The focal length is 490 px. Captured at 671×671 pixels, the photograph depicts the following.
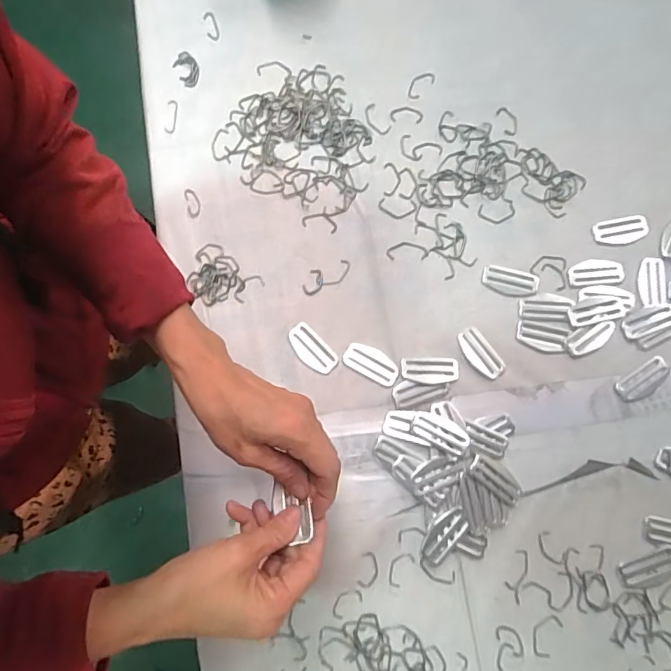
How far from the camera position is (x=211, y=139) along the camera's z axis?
570mm

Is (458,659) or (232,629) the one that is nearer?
(232,629)

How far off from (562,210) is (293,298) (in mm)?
315

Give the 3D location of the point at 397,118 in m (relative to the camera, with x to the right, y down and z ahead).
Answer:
(0.072, -0.253, 0.568)

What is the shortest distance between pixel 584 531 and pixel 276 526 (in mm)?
321

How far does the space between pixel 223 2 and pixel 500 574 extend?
71.9 centimetres

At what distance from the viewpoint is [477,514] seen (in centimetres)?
47.3

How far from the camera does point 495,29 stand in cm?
59.0

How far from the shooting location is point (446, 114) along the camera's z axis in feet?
1.863

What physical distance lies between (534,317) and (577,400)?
0.313 ft

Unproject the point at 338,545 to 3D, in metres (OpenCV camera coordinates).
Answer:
(0.003, 0.205, 0.477)

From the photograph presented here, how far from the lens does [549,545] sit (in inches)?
18.65

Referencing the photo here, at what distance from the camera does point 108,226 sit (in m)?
0.323

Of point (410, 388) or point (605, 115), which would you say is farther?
point (605, 115)

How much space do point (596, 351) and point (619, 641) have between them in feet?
0.899

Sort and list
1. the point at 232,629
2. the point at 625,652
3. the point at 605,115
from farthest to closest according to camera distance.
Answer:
the point at 605,115 → the point at 625,652 → the point at 232,629

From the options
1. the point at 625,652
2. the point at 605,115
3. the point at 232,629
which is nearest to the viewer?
the point at 232,629

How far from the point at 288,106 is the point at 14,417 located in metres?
0.456

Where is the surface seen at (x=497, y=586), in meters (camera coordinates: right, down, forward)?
(0.154, 0.238, 0.464)

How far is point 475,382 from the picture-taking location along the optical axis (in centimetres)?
50.7

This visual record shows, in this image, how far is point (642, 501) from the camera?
0.482 metres

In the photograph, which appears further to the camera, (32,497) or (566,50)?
(566,50)

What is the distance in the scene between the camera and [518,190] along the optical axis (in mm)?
551
